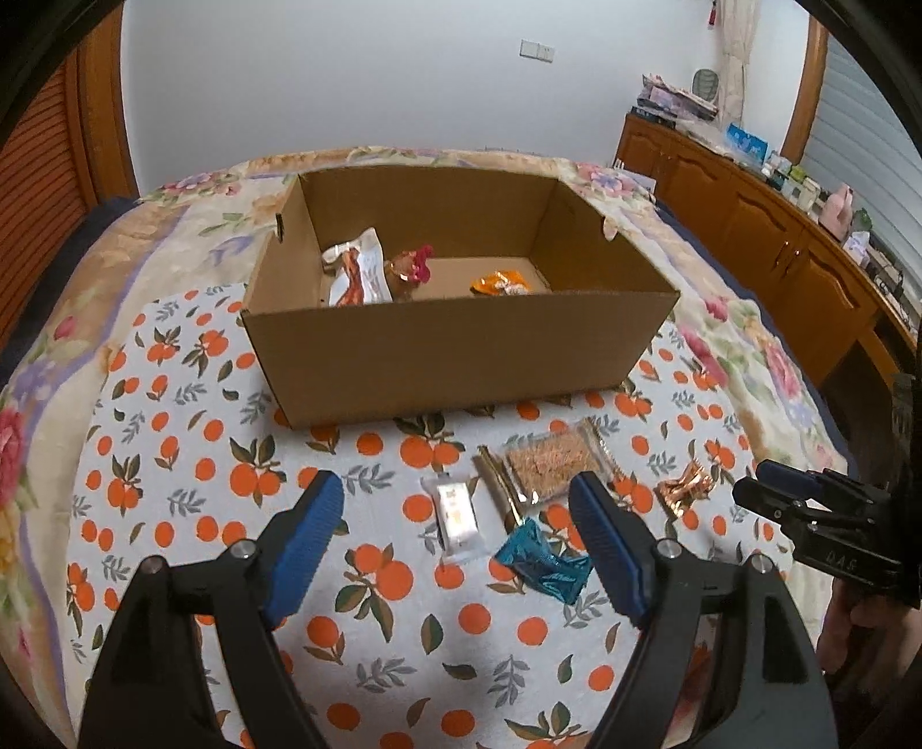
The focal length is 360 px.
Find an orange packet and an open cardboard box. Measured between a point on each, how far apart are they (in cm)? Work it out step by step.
Orange packet: at (502, 284), depth ≈ 38.4 cm
Open cardboard box: at (461, 351), depth ≈ 22.7 cm
Gap in the image plane ≈ 10.2 cm
Depth gap = 38.4 - 22.7 = 15.7 cm
Distance = √(gap in the image plane² + depth gap²) = √(10.2² + 15.7²) = 18.7 cm
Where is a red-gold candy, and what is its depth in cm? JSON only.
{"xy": [412, 268], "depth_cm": 32.9}
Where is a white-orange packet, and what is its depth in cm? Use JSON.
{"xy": [358, 271], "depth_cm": 34.4}
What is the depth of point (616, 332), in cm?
25.3
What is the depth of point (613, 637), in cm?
18.4
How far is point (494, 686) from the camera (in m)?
0.161
